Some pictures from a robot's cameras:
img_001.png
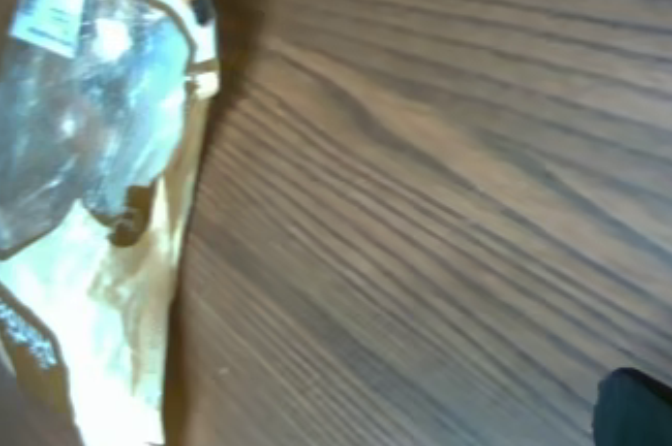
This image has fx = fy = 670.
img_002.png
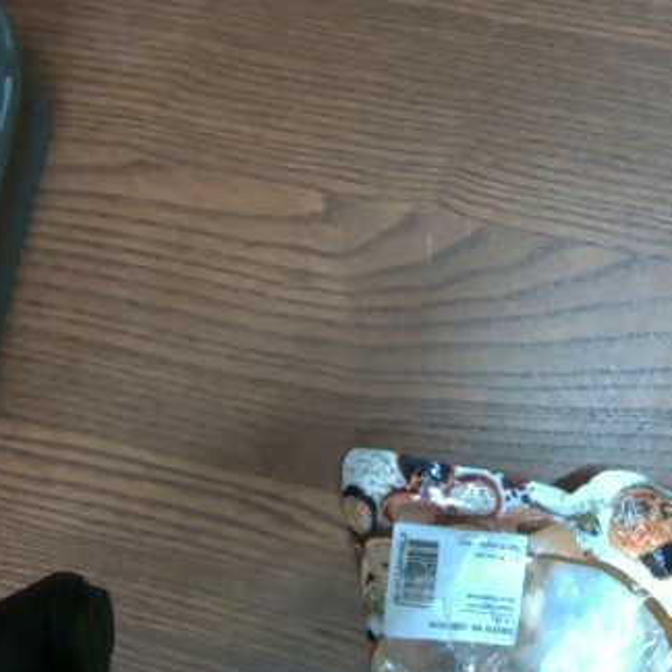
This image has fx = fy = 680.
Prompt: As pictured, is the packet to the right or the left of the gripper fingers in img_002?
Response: right

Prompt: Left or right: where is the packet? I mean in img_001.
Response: left

